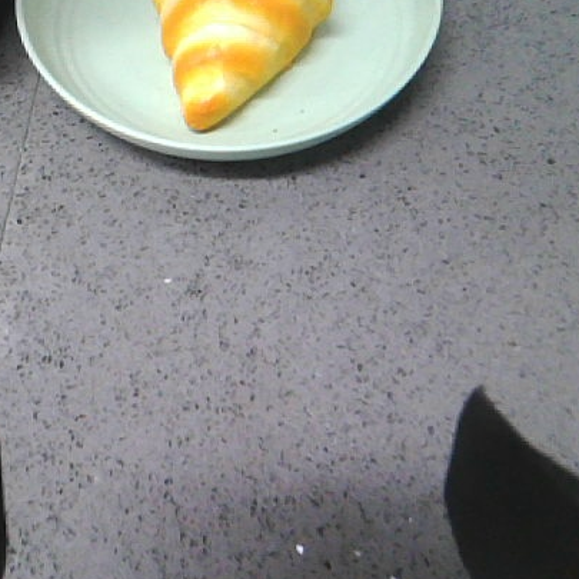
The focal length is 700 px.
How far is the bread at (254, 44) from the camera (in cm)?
32.3
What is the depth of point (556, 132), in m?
0.320
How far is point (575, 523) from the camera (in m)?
0.081
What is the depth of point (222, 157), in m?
0.292
